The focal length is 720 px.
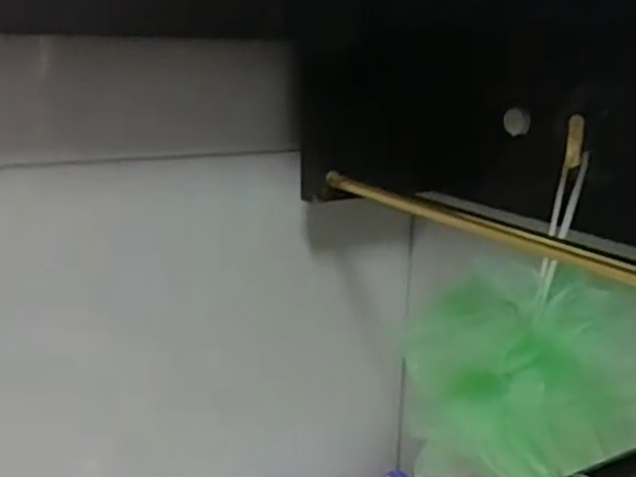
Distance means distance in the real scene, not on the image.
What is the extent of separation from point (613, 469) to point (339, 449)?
405mm

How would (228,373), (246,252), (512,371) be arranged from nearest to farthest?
(512,371), (246,252), (228,373)

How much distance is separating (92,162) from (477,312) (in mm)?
245

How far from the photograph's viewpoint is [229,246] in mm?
525

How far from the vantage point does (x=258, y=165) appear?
0.489 metres

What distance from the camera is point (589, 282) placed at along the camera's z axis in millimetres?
385

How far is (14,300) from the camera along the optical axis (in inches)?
18.62

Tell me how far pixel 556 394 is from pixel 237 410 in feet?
1.036

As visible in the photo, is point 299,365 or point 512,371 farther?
point 299,365

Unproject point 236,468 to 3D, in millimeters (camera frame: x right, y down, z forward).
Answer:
(-70, 197, 615)

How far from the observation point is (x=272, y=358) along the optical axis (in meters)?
0.593

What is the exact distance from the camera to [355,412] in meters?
0.617

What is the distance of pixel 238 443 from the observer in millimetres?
613

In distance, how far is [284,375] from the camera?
0.601m

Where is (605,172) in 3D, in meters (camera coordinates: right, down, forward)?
(0.160, -0.036, 0.400)

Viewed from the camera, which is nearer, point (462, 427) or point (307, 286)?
point (462, 427)

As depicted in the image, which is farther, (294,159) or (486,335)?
(294,159)

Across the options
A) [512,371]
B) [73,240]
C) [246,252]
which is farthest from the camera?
[246,252]

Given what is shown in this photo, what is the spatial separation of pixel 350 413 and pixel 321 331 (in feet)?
0.277

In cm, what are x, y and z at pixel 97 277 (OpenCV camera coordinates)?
(-15.5, 2.8, 50.2)

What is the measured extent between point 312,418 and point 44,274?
0.262 m

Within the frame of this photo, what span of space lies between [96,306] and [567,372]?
325 mm

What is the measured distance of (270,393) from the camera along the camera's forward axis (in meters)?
0.606
